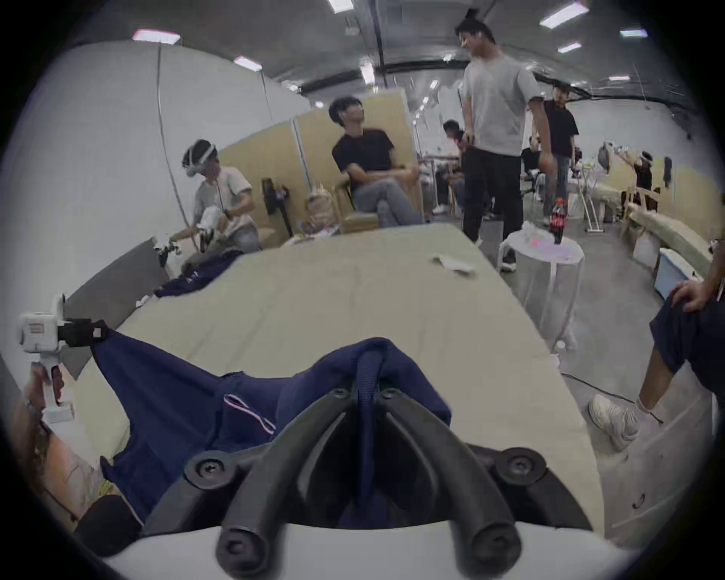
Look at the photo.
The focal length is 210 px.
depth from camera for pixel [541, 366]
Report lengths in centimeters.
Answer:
Approximately 24.3 centimeters.
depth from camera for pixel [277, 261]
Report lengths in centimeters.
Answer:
Approximately 85.0 centimeters.
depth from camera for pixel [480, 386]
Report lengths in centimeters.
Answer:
Approximately 25.4 centimeters.
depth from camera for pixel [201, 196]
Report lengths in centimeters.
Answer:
Approximately 121.3 centimeters.
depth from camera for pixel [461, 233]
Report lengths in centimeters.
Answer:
Approximately 74.1 centimeters.
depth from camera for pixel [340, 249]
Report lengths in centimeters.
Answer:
Approximately 81.3 centimeters.
